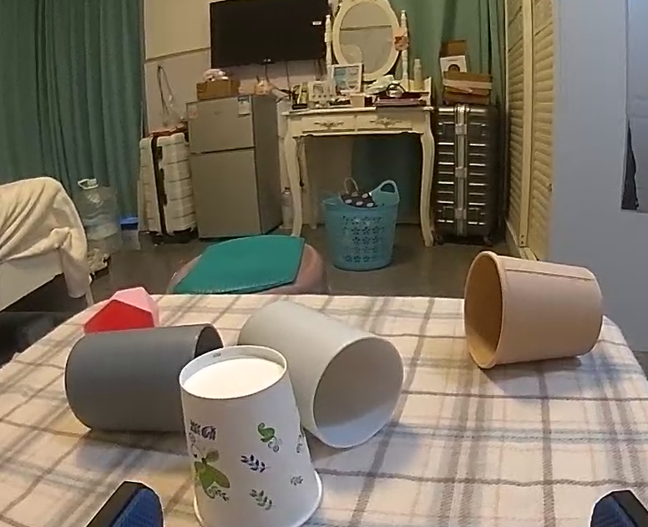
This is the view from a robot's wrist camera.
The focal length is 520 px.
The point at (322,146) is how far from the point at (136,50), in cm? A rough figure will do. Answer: 155
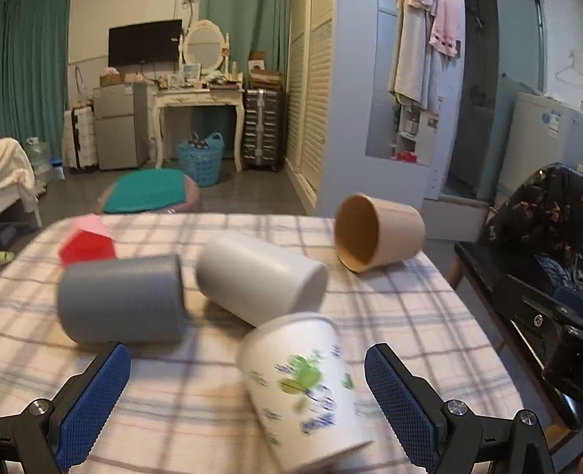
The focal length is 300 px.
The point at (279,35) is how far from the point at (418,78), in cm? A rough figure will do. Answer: 173
